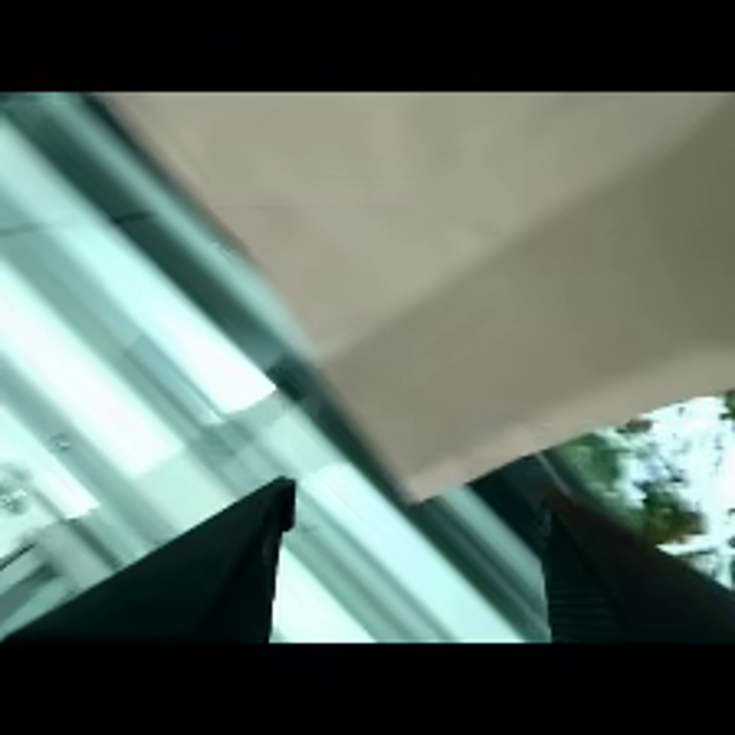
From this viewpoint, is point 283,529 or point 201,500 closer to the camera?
point 283,529

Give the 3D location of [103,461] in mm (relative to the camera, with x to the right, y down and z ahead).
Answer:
(-102, 25, 354)

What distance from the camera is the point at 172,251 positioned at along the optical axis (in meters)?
0.30

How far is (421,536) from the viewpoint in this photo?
1.030ft

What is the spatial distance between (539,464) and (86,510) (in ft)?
0.70

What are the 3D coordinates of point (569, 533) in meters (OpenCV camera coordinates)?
(0.046, 0.023, 0.138)

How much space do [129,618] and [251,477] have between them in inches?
8.91

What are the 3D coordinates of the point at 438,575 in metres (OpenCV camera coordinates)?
(0.050, 0.071, 0.318)

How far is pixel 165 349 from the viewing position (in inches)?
12.64

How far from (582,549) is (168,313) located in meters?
0.22

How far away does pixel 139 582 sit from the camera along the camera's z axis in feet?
0.38

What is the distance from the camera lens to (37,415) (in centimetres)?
35.6

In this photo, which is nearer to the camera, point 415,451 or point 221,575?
point 221,575

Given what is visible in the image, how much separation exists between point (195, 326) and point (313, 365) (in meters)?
0.05

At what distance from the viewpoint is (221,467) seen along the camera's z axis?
33.4cm

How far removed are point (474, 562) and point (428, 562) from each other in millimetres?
19

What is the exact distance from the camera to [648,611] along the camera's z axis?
0.354ft

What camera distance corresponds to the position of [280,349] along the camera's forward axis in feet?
1.00

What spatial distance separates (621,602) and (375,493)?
0.649 ft

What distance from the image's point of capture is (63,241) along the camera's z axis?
317 mm

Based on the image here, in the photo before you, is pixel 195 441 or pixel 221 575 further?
pixel 195 441
